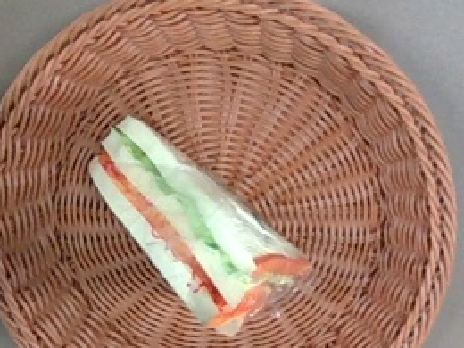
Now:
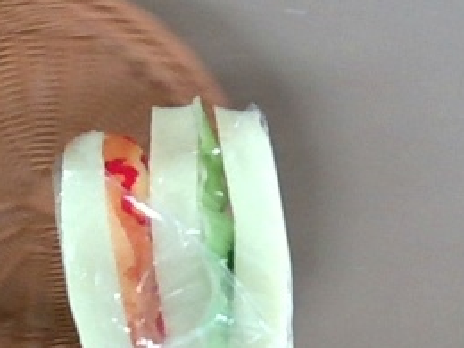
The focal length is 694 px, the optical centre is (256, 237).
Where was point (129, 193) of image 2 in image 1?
moved
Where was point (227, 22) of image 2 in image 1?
[426, 71]
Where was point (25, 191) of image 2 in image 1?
hidden
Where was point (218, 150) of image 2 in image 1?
moved
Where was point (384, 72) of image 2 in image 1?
out of view
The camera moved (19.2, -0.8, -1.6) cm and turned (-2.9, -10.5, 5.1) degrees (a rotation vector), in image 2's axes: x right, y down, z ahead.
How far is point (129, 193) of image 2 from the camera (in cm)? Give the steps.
In image 1: it moved, so can't triangulate
Depth ≈ 14.8 cm
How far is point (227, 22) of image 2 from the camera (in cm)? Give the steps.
In image 1: (426, 71)
Lens distortion: small
With the camera's turn undone = (426, 71) rotated by (2.9, 10.5, -5.1) degrees = (554, 0)
Parallax in x = 554 - 227 = 327 px
Pixels from centre = 554 - 256 = 298 px
Depth = (focal length × move right - pixels from centre × move ahead) / parallax = (694 × 19.2 - 298 × (-1.6)) / 327 = (13324.8 - (-476.8)) / 327 = 13801.6 / 327 = 42.2 cm
